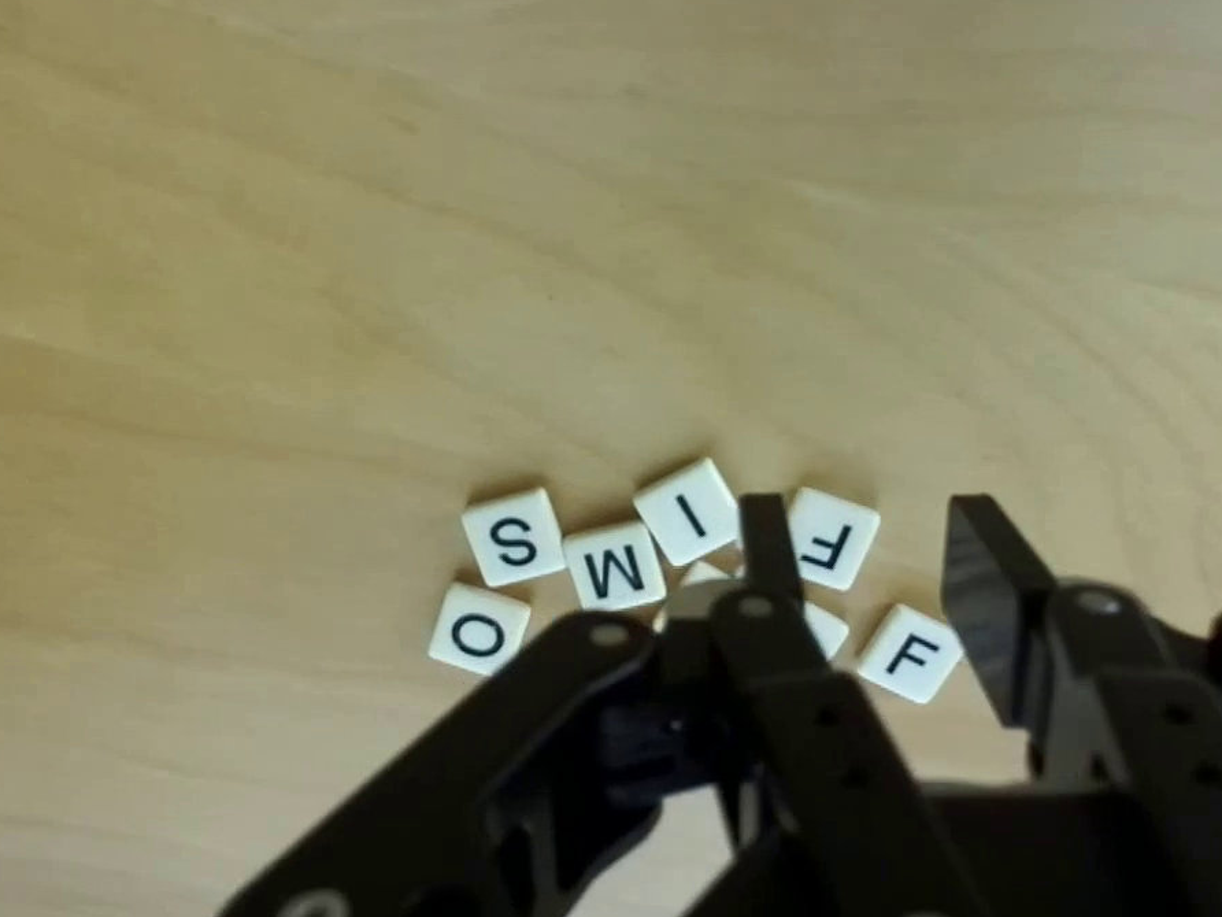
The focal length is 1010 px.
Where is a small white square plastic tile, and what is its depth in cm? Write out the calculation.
Pixel: (832, 525)
Edge pixels: (811, 581), (840, 500)
Apparent span = √((840 − 811)² + (581 − 500)²) = 86 px
Physical span ≈ 1.9 cm
Distance from the camera = focal length × physical span ÷ apparent span = 1010 × 1.9 ÷ 86 = 22.3 cm
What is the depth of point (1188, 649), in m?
0.124
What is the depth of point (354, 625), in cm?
22.5
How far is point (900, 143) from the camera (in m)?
0.190
